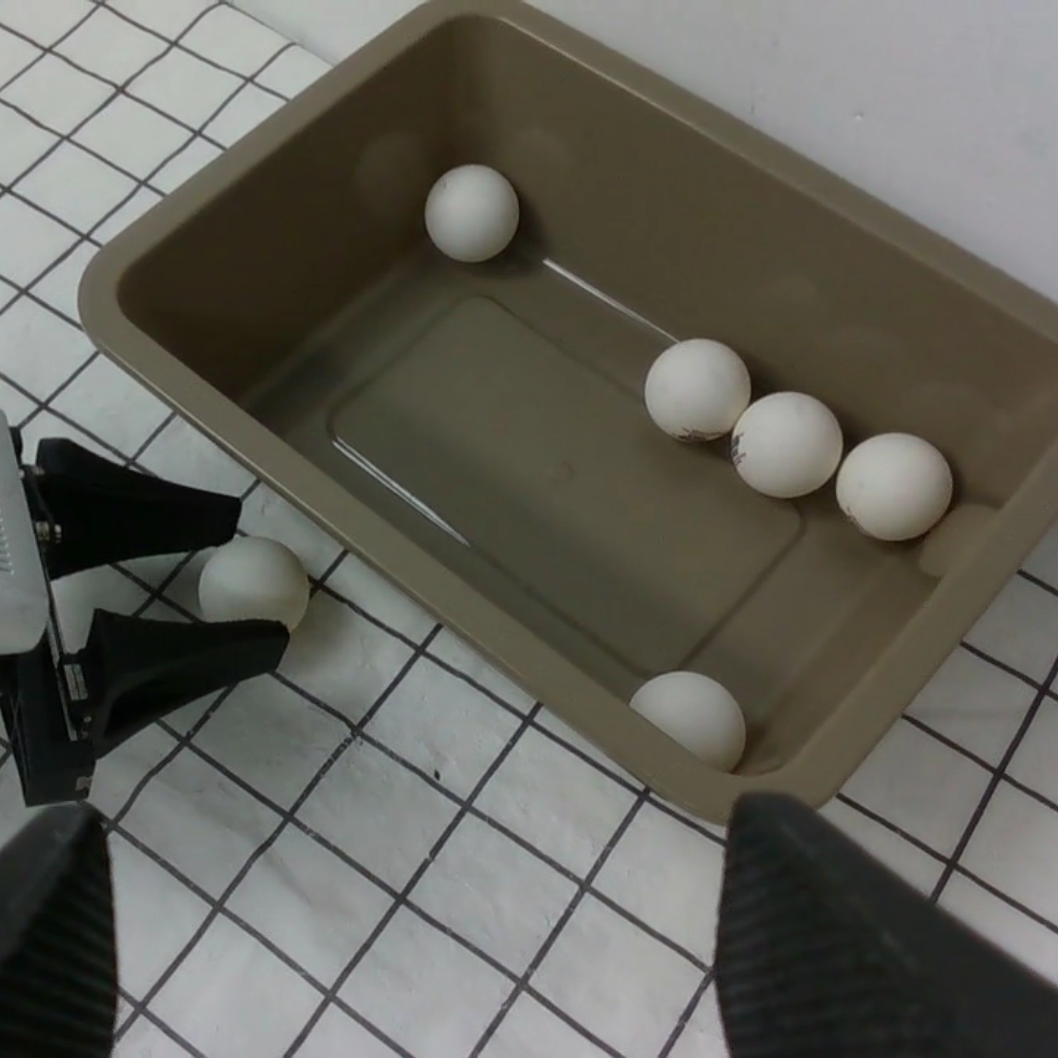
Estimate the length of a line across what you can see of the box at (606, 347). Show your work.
True span: about 30.6 cm
Endpoints: (296, 98), (963, 635)
Apparent span = sqrt((963 - 296)^2 + (635 - 98)^2) = 856 px
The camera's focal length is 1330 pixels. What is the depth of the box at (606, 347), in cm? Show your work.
Distance from the camera = focal length * true span / apparent span = 1330 * 30.6 / 856 = 47.5 cm
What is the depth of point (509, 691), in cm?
48.3
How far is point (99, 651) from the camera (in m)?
0.39
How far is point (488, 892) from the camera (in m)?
0.45
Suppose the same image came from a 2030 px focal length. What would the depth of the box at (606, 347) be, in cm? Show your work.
Distance from the camera = focal length * true span / apparent span = 2030 * 30.6 / 856 = 72.6 cm
